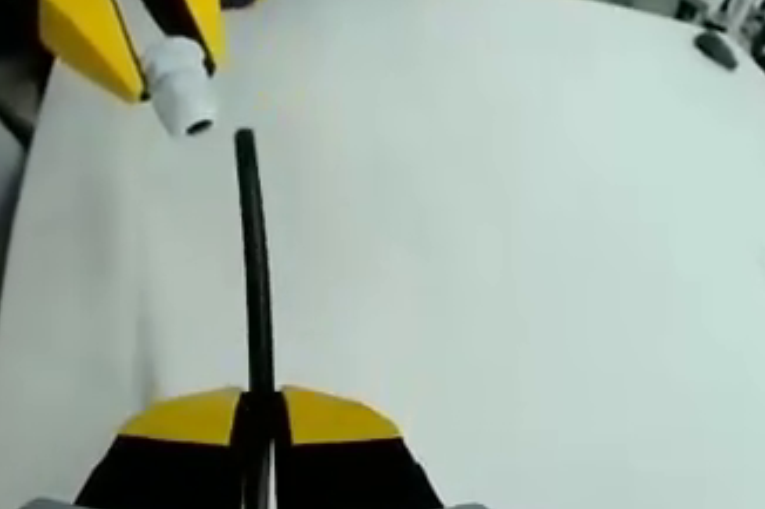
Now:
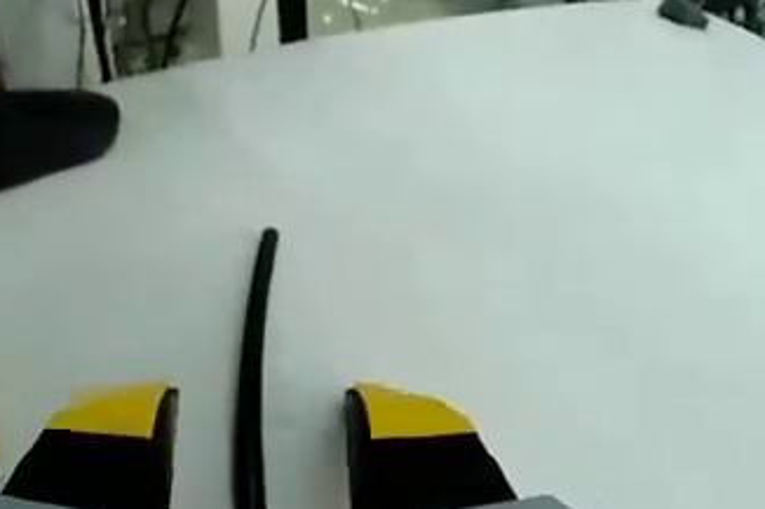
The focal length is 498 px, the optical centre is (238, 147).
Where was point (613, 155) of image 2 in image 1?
[538, 102]
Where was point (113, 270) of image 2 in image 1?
[242, 63]
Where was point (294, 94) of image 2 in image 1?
[363, 5]
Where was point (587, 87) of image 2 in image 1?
[561, 63]
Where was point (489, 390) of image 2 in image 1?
[386, 153]
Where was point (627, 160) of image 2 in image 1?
[546, 108]
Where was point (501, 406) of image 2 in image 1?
[388, 160]
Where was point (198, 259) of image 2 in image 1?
[283, 68]
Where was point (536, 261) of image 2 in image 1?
[443, 122]
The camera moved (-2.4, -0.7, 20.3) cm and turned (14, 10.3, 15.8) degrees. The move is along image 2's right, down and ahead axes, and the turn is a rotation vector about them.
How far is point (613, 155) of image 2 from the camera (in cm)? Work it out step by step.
Match in image 1: (538, 102)
Lens distortion: too large to triangulate
Estimated depth: about 21.6 cm
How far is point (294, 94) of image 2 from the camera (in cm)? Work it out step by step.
Match in image 1: (363, 5)
Lens distortion: too large to triangulate
Estimated depth: about 30.1 cm
